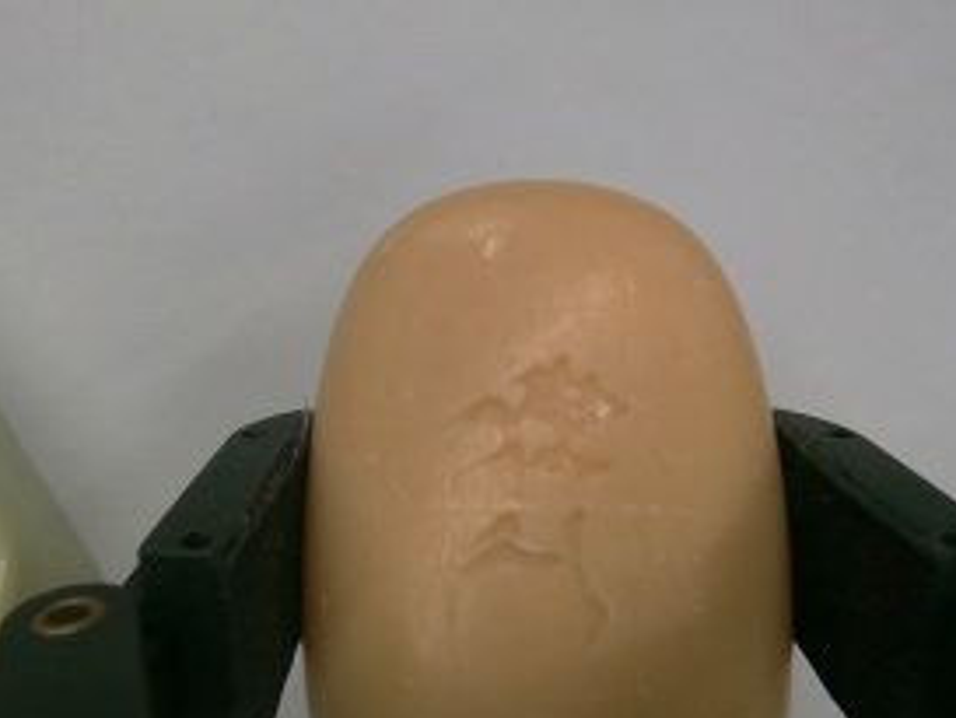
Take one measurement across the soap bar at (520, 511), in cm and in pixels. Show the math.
Actual size ≈ 5.2 cm
Edges: (309, 511), (782, 511)
Size in the image = 782 − 309 = 473 px
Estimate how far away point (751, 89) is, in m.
0.21
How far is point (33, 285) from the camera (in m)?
0.19
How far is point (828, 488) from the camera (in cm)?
8.0
